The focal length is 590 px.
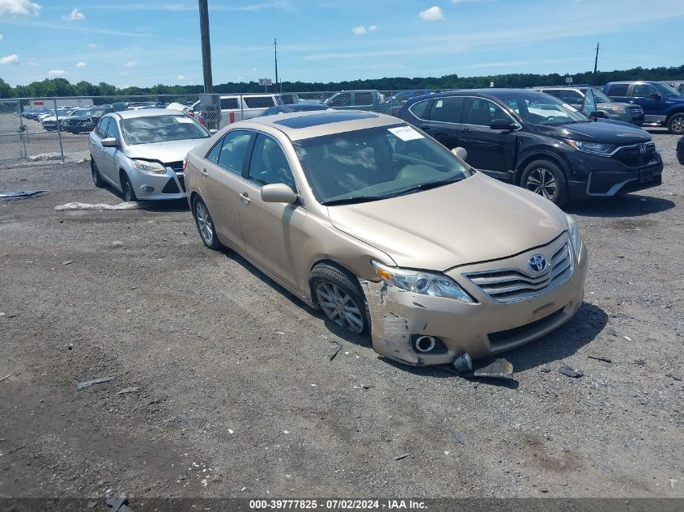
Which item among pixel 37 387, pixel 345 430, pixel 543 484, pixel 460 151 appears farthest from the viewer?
pixel 460 151

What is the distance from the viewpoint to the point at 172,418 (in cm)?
377

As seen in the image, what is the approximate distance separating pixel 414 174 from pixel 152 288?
298 centimetres

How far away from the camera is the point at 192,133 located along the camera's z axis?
11.1 m

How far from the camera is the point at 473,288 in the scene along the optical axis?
3898mm

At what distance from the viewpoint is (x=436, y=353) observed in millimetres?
4055

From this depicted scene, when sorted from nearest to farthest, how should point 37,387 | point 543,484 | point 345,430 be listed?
point 543,484 → point 345,430 → point 37,387

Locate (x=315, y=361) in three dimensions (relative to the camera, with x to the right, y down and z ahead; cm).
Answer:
(-20, 79, 441)

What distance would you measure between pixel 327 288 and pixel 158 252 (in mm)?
3553

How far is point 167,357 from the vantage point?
4.61 metres

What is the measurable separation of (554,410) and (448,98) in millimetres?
7662

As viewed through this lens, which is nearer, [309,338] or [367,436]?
[367,436]

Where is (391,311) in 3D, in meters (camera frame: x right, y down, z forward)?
(0.34, 0.38, 4.04)

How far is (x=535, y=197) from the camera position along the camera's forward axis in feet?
16.8

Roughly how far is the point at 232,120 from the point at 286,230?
17.3 meters

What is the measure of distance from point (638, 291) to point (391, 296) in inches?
113

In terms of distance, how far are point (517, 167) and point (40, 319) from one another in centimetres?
694

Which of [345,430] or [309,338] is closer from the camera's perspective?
[345,430]

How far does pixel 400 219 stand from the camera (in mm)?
4461

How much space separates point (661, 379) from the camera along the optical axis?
393 cm

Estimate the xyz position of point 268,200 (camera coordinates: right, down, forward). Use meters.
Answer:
(-0.62, -0.47, 4.96)

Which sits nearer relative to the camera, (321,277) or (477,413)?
(477,413)

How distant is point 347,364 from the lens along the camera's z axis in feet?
14.2
